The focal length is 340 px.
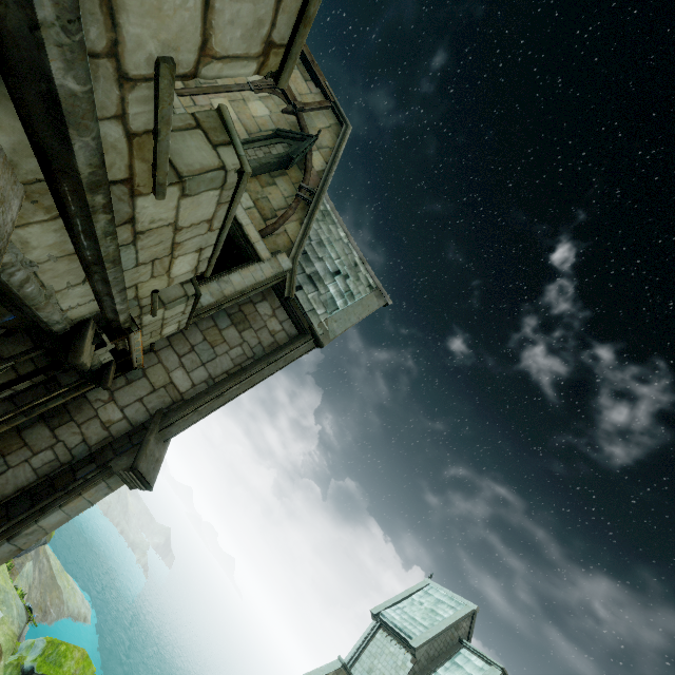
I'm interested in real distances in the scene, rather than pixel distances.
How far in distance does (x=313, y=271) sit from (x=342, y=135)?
17.9ft

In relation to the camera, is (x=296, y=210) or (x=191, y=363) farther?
(x=296, y=210)

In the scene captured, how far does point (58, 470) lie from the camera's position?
7117mm

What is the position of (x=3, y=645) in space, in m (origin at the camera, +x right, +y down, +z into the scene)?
(-15.08, 13.93, 15.24)

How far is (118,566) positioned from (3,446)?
98.5m

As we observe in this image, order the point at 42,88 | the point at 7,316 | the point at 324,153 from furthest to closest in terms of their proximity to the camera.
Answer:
1. the point at 324,153
2. the point at 7,316
3. the point at 42,88

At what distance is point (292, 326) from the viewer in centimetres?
1044

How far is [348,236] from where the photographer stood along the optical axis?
47.6 feet

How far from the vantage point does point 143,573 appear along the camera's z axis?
79812 millimetres

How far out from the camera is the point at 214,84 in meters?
10.7

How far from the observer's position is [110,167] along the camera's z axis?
2193 mm

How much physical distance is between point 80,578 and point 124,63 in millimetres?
102792

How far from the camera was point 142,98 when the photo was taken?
186cm

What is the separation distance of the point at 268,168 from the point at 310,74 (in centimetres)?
521

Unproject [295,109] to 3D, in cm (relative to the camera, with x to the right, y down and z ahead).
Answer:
(-145, -797, 1177)

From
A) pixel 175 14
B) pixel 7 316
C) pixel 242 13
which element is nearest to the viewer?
pixel 175 14

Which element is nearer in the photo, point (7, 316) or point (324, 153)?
point (7, 316)

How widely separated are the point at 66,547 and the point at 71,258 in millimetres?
98806

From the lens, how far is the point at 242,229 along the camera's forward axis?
9758mm

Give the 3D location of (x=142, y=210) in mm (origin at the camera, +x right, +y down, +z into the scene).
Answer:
(-1627, -1063, 2822)

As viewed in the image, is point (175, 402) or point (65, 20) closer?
point (65, 20)

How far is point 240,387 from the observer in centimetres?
925

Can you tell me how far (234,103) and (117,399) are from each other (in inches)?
380
